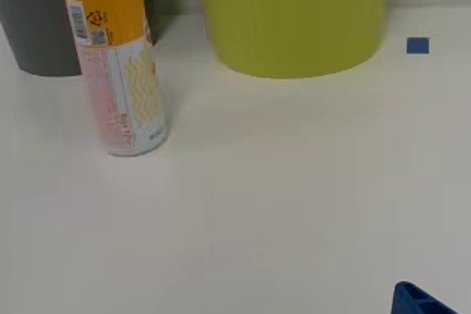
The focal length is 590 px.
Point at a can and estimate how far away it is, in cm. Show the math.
Position in the image: (121, 56)
Opposite edges: (80, 64), (153, 51)
Apparent span = √((153 - 80)² + (64 - 51)²) = 74 px
True span ≈ 5.2 cm
Depth = focal length × true span / apparent span = 590 × 5.2 / 74 = 41.5 cm
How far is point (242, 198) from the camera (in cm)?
37.2
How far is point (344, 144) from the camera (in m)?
0.409
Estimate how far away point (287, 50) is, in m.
0.496
